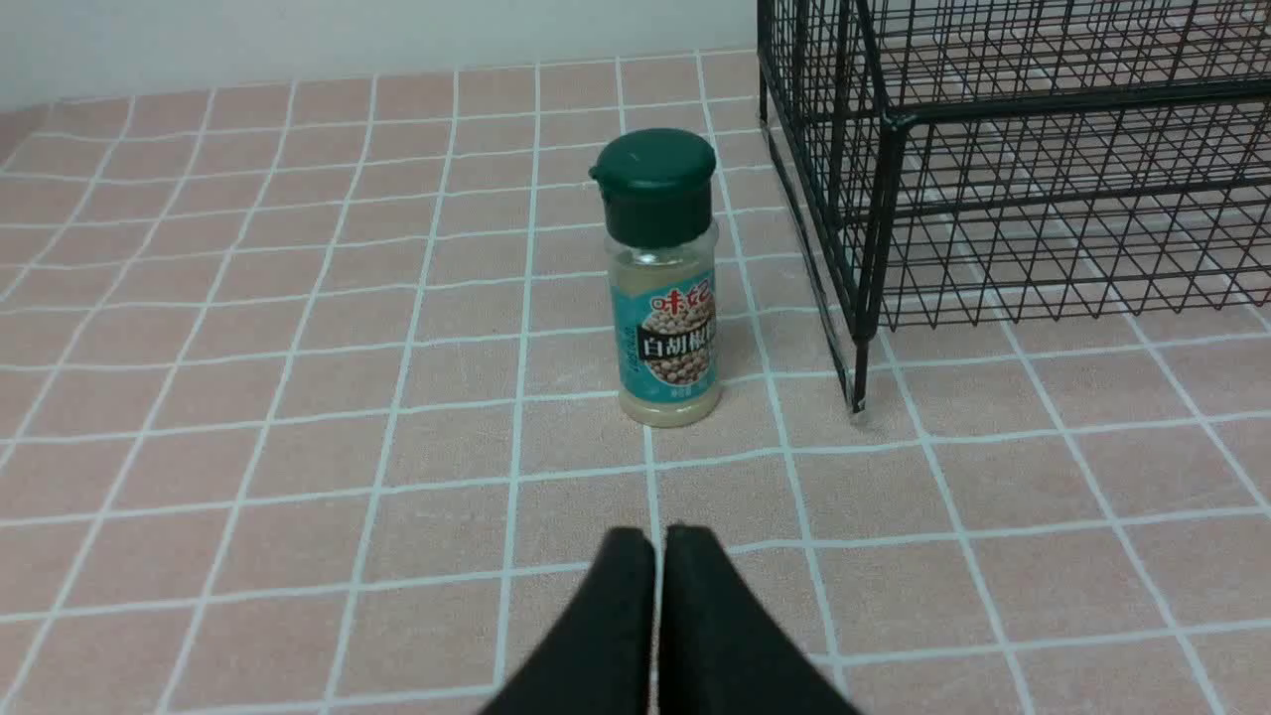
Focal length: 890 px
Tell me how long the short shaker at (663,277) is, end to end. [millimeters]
Best guess, 107 mm.
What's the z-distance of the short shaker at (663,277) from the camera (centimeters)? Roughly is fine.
About 28 cm.
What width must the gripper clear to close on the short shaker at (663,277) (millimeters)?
Approximately 34 mm.
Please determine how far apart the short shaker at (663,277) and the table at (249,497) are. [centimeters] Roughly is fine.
~16 cm
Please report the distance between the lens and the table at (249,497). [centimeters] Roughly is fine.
That's 31 cm.
